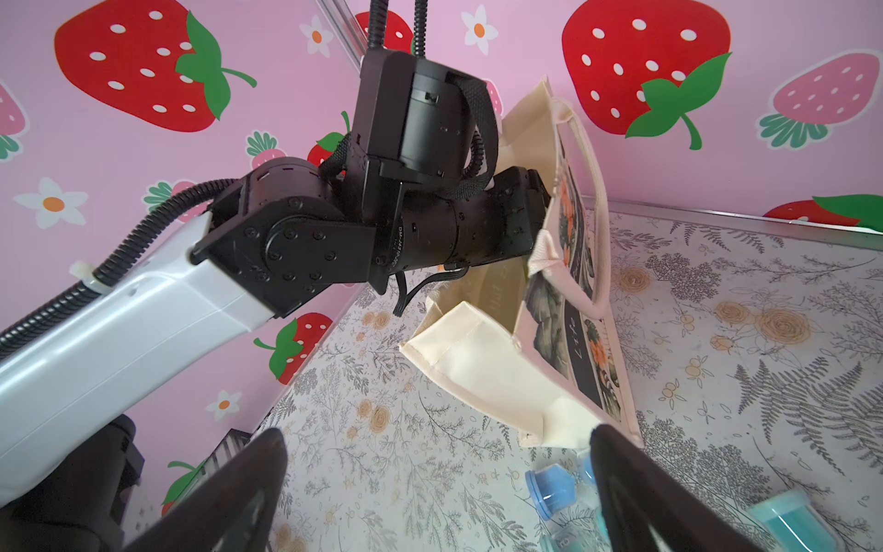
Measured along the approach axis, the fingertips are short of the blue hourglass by 0.14 metres.
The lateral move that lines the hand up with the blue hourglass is 0.12 metres right.
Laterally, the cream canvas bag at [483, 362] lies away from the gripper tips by 0.04 metres right.
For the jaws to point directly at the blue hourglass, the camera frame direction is down.
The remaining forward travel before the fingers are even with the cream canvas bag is 0.14 metres.
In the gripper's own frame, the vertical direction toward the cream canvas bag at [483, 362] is down.
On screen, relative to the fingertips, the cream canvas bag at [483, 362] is higher.
